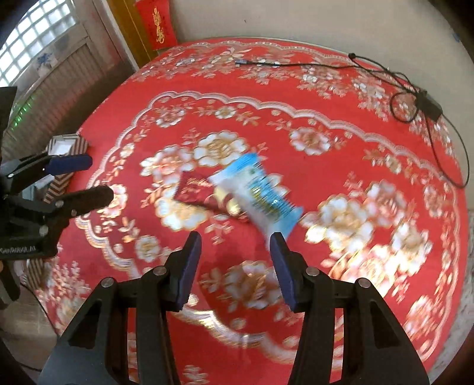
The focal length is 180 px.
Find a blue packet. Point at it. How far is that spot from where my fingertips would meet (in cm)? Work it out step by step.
Where the fingertips would meet: at (236, 244), depth ≈ 12.9 cm
Blue packet: at (244, 178), depth ≈ 14.6 cm
Forward = object depth - fingertip depth = 14.6 - 12.9 = 1.7 cm
Right of the fingertips ≈ 0.7 cm
Down from the fingertips ≈ -4.9 cm
Total distance = √(forward² + right² + down²) = √(1.7² + 0.7² + (-4.9)²) = 5.2 cm
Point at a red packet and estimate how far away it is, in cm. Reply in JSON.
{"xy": [195, 189], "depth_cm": 17.7}
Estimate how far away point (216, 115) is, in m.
0.229
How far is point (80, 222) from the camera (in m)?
0.193
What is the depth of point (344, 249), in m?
0.137
